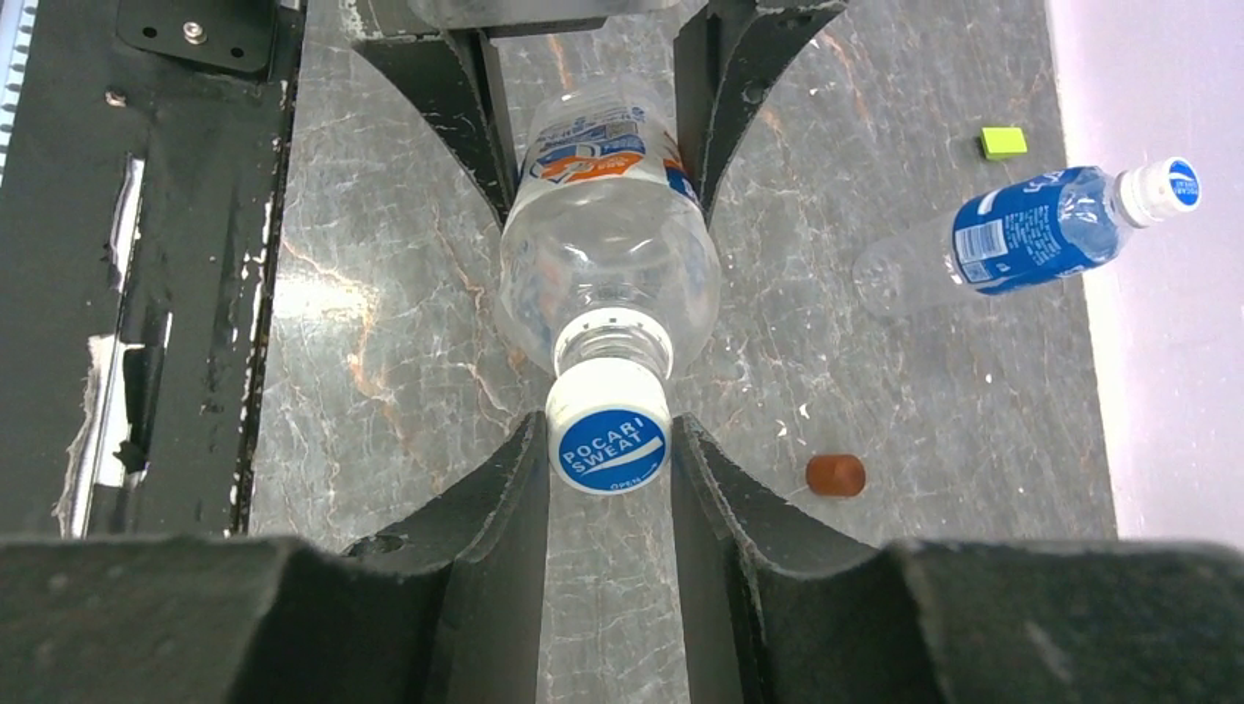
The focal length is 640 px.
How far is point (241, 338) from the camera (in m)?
0.33
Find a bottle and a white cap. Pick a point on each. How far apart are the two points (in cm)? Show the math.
Bottle: at (1039, 231), depth ~ 36.0 cm
White cap: at (1159, 187), depth ~ 31.8 cm
Difference in the image plane ~ 3.6 cm
Depth difference = 36.0 - 31.8 = 4.2 cm
Distance = sqrt(difference in the image plane**2 + depth difference**2) = sqrt(3.6**2 + 4.2**2) = 5.5 cm
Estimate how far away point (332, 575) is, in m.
0.03
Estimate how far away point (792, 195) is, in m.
0.49
